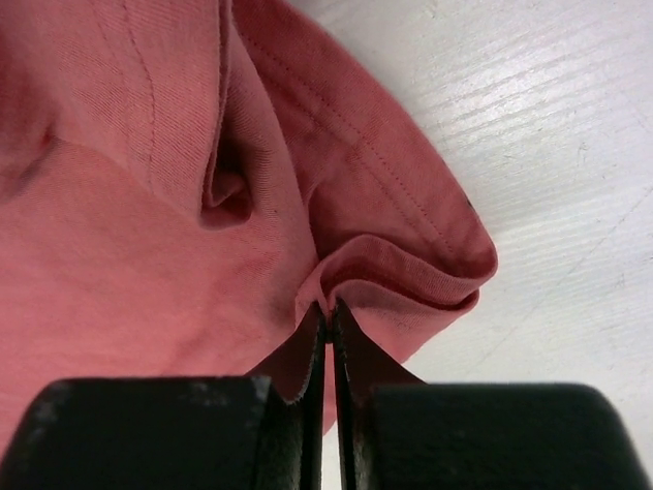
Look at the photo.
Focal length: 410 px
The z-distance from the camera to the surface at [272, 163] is 10.8 centimetres.
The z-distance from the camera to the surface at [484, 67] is 11.4 centimetres.
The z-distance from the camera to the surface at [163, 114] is 7.7 centimetres.
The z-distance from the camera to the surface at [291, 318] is 15.8 centimetres.
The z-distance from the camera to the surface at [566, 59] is 11.1 centimetres.
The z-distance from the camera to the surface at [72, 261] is 16.4 centimetres.
